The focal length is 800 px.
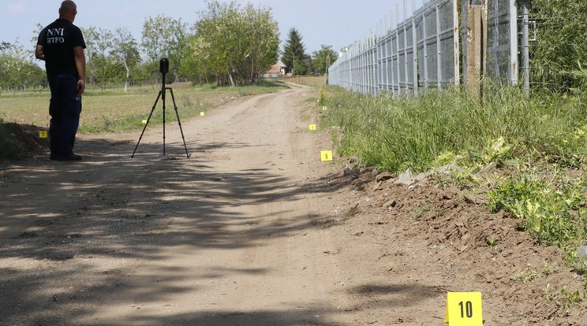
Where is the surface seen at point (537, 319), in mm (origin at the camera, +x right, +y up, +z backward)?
(1376, -883, -4504)

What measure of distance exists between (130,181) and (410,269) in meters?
5.36

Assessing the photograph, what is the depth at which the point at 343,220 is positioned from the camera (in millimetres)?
7832

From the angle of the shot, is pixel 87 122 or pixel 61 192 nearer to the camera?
pixel 61 192

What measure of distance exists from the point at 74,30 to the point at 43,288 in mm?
7848

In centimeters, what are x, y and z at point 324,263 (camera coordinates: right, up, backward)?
(24, -78, -621)

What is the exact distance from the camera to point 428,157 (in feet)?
28.5

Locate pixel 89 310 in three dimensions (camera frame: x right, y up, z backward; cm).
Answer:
(-126, -91, -494)

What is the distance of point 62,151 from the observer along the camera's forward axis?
12539 mm

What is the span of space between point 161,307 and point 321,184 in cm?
531

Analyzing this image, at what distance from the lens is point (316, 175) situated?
36.4 ft

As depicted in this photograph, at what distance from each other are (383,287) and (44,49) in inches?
345

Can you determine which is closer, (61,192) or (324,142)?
(61,192)

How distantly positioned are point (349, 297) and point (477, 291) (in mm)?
830

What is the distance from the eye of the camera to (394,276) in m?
5.73

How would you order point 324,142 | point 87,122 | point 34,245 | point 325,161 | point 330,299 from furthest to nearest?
point 87,122
point 324,142
point 325,161
point 34,245
point 330,299

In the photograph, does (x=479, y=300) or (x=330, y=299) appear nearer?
(x=479, y=300)

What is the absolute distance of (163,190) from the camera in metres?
9.60

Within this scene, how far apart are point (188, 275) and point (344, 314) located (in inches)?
56.7

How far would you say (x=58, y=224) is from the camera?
24.4 feet

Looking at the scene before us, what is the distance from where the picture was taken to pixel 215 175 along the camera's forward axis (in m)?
11.2

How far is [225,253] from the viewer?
21.6 ft

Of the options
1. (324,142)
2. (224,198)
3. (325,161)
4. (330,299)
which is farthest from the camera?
(324,142)
